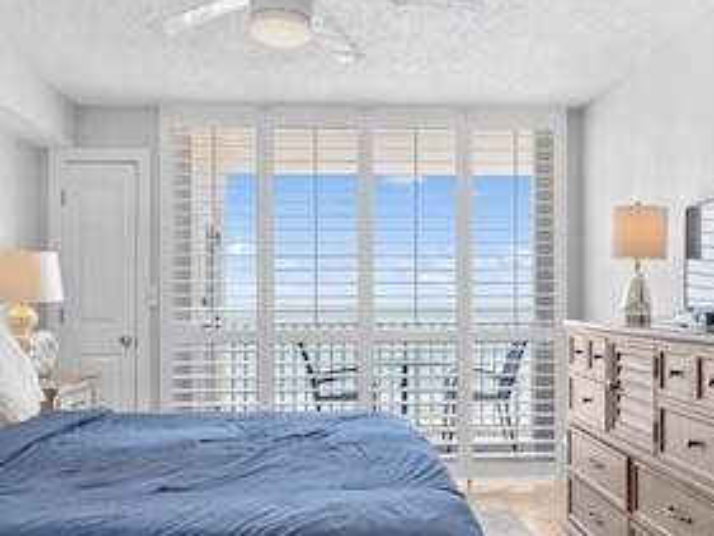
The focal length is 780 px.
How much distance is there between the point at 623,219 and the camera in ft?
12.4

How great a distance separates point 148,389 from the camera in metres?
5.27

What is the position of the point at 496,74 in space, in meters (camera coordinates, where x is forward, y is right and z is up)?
(4.69, 0.82, 1.12)

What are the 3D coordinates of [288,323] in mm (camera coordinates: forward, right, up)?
(5277, -461, -390)

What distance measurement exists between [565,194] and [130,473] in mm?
3877

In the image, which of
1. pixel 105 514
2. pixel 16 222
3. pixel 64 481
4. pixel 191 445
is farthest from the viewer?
pixel 16 222

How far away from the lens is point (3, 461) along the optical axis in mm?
2401

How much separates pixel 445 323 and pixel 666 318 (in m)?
1.54

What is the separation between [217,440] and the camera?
110 inches

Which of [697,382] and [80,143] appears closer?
[697,382]

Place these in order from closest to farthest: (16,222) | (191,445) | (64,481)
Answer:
(64,481), (191,445), (16,222)

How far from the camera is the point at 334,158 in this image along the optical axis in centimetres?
532

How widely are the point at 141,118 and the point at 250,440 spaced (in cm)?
327

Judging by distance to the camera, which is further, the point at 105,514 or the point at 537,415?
the point at 537,415

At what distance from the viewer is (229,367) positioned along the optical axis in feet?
17.2

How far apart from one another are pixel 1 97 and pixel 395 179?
95.2 inches

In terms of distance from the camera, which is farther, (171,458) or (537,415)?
(537,415)

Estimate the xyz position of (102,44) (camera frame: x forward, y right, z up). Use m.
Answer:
(4.18, -1.31, 1.14)

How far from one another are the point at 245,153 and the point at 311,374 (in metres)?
1.55

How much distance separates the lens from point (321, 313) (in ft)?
17.3

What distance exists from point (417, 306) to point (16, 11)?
289cm

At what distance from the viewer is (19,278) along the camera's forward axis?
426 centimetres

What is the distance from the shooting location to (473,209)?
5.34m
